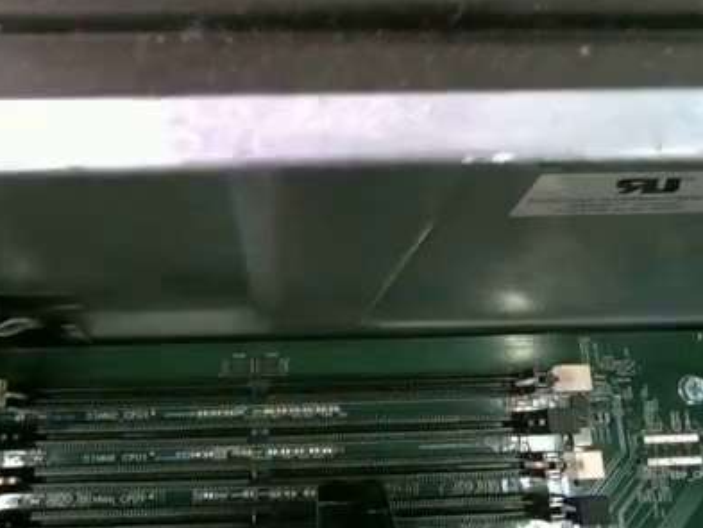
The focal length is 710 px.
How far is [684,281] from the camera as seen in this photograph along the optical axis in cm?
15.0

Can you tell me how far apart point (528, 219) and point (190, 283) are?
0.233 ft

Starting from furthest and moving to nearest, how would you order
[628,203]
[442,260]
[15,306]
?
1. [15,306]
2. [442,260]
3. [628,203]

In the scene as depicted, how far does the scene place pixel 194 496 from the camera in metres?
0.179

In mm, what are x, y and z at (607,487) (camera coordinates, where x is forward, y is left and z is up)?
(192, -66, -58)

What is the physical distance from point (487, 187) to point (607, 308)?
10.1cm

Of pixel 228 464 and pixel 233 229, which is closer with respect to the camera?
pixel 233 229

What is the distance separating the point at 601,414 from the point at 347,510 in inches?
3.69

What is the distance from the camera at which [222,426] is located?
184mm

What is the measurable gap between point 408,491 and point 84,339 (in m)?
0.093

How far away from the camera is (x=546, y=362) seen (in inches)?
7.73

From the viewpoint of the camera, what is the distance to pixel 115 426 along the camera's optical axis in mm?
181

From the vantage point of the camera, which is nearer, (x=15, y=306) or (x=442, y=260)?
(x=442, y=260)

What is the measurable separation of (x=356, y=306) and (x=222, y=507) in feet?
0.207

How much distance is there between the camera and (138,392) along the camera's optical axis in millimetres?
184

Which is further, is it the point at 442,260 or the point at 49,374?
the point at 49,374

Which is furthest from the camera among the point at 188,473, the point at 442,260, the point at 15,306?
the point at 188,473

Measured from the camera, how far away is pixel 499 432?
189mm

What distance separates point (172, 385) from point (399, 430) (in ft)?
0.198

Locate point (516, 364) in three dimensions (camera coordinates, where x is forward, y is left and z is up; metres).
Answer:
(0.194, -0.044, -0.027)

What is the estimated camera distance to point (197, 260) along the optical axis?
0.417 feet

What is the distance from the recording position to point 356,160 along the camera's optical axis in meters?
0.047

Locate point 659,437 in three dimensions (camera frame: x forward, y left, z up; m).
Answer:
(0.196, -0.082, -0.046)
